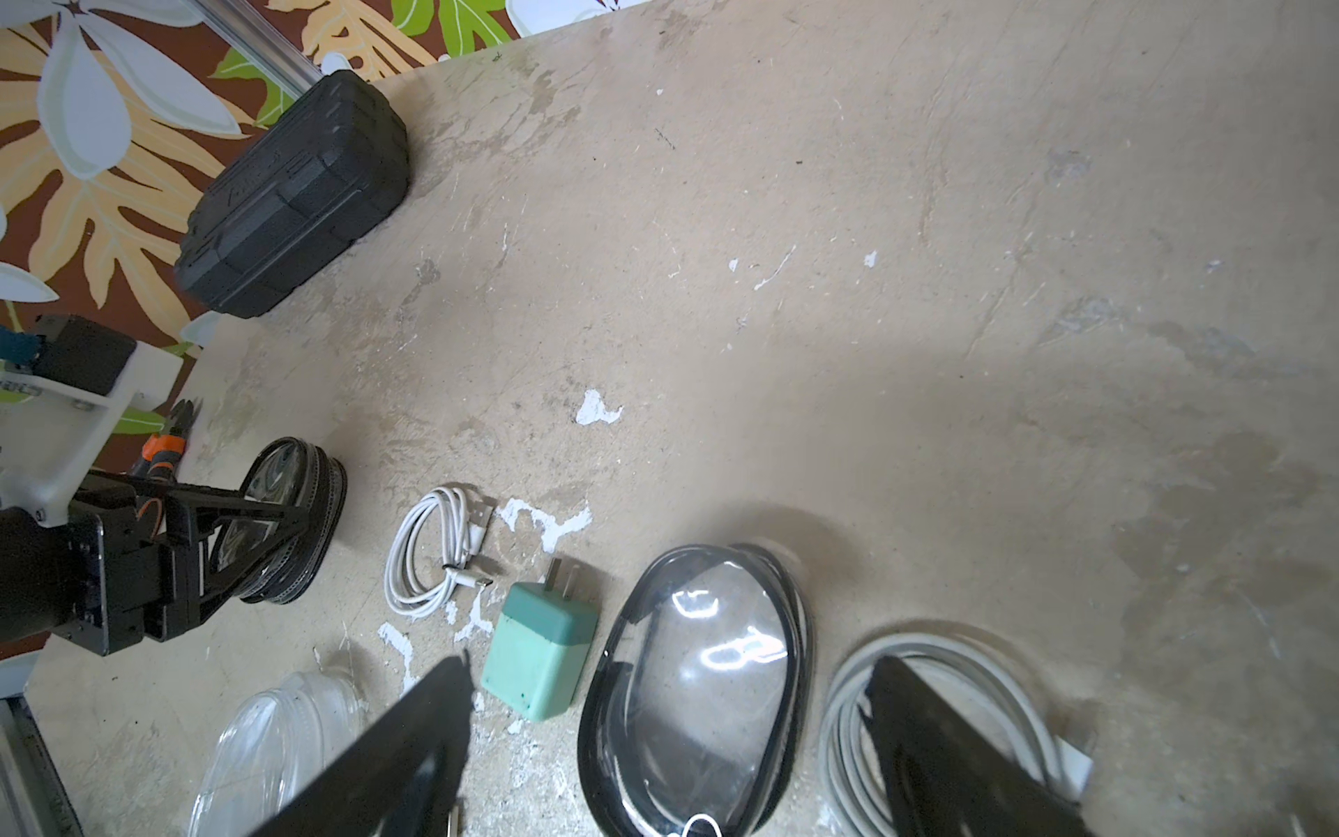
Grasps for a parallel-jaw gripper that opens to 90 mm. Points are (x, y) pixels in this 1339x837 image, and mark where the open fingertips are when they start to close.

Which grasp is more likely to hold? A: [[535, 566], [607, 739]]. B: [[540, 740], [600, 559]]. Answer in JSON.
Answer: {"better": "B", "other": "blocked"}

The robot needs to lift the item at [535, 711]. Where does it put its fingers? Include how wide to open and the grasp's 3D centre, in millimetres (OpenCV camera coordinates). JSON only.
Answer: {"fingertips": [[490, 706], [610, 578]], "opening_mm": 87, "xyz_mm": [-58, 105, 233]}

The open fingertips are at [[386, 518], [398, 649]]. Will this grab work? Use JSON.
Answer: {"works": false, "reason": "slips"}

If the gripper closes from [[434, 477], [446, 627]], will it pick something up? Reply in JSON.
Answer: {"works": true}

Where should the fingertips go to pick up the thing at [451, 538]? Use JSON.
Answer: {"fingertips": [[414, 635], [454, 474]]}

